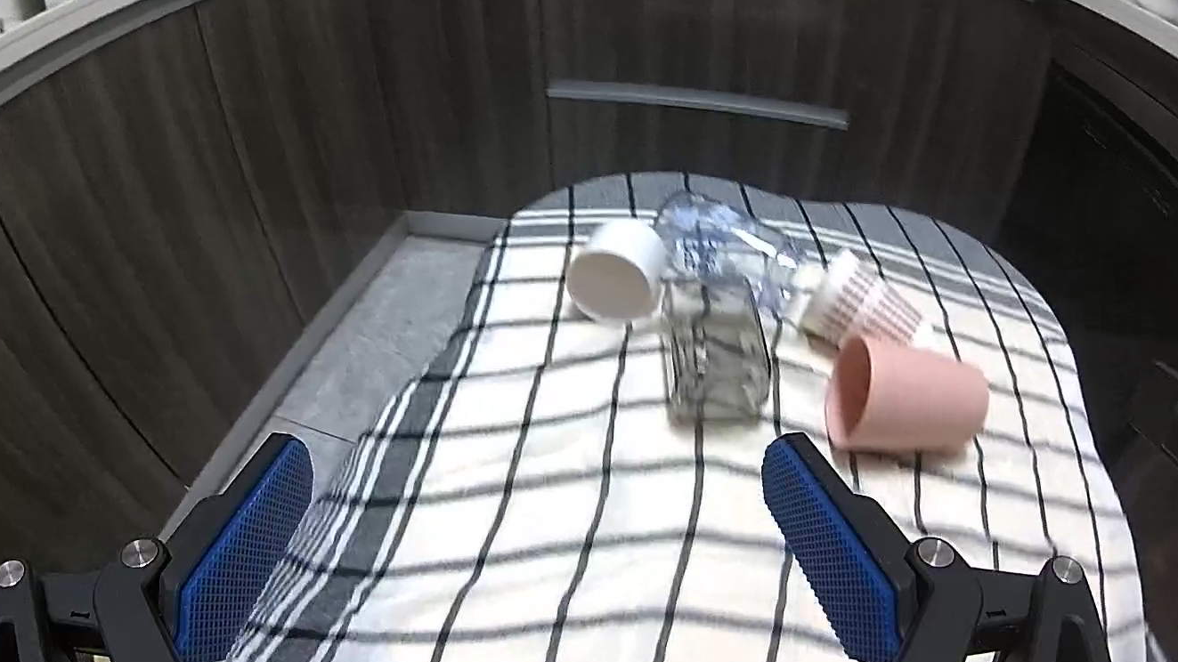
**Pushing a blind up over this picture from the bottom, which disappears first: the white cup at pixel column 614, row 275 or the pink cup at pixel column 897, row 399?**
the pink cup

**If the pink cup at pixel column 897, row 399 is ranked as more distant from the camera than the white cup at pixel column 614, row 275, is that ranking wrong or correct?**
wrong

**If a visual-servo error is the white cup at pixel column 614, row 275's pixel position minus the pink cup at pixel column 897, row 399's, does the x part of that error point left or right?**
left

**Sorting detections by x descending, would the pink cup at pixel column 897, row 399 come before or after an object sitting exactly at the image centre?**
before

